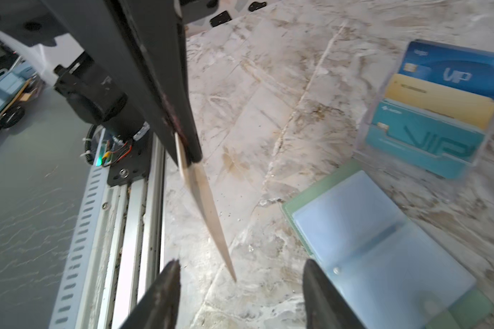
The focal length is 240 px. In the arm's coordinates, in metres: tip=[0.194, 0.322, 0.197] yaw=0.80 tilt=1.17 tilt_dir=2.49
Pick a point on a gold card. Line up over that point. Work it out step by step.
Gold card: pixel (439, 101)
Spot straight below the gripper: (290, 316)
Error right in the image: about 0.179 m
Error up in the image: about 0.159 m
Image right, in the arm's axes = (cos(yaw), sin(yaw)) = (cos(0.80), sin(0.80)) = (0.697, 0.717)
Image up, in the arm's axes = (-sin(yaw), cos(yaw)) = (-0.717, 0.697)
Move = error right * image right + error up * image up = 0.179 * (0.697, 0.717) + 0.159 * (-0.717, 0.697) = (0.011, 0.239) m
Target = tip + move = (0.194, 0.322) + (0.011, 0.239) = (0.205, 0.561) m
Length of the move = sqrt(0.011^2 + 0.239^2) = 0.239 m
Lined up before the move (within 0.02 m)? 0.239 >= 0.02, so no
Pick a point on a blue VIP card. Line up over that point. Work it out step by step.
Blue VIP card: pixel (461, 72)
Spot straight below the gripper: (290, 316)
Error right in the image: about 0.209 m
Error up in the image: about 0.184 m
Image right, in the arm's axes = (cos(yaw), sin(yaw)) = (cos(0.80), sin(0.80)) = (0.697, 0.717)
Image up, in the arm's axes = (-sin(yaw), cos(yaw)) = (-0.717, 0.697)
Move = error right * image right + error up * image up = 0.209 * (0.697, 0.717) + 0.184 * (-0.717, 0.697) = (0.014, 0.278) m
Target = tip + move = (0.194, 0.322) + (0.014, 0.278) = (0.208, 0.600) m
Length of the move = sqrt(0.014^2 + 0.278^2) = 0.278 m
Lined up before the move (within 0.02 m)? 0.278 >= 0.02, so no
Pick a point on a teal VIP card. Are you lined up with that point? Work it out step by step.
Teal VIP card: pixel (425, 146)
Spot straight below the gripper: (290, 316)
Error right in the image: about 0.162 m
Error up in the image: about 0.129 m
Image right, in the arm's axes = (cos(yaw), sin(yaw)) = (cos(0.80), sin(0.80)) = (0.697, 0.717)
Image up, in the arm's axes = (-sin(yaw), cos(yaw)) = (-0.717, 0.697)
Move = error right * image right + error up * image up = 0.162 * (0.697, 0.717) + 0.129 * (-0.717, 0.697) = (0.020, 0.206) m
Target = tip + move = (0.194, 0.322) + (0.020, 0.206) = (0.214, 0.528) m
Length of the move = sqrt(0.020^2 + 0.206^2) = 0.207 m
Lined up (within 0.02 m)? 0.207 >= 0.02, so no
